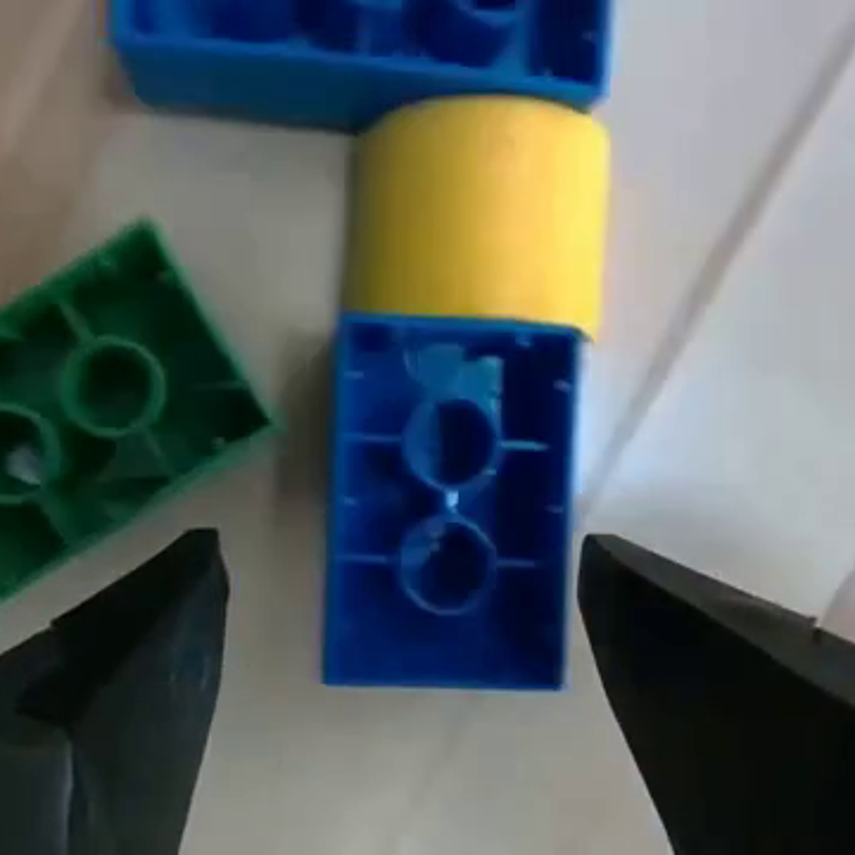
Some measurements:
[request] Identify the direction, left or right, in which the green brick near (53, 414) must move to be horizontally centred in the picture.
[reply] right
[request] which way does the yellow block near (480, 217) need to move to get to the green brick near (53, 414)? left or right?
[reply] left
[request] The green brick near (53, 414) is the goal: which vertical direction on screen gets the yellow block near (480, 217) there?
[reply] down
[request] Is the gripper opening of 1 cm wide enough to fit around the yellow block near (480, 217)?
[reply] no
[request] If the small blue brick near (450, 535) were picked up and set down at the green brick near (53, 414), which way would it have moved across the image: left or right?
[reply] left
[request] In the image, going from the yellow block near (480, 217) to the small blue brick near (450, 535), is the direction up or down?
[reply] down
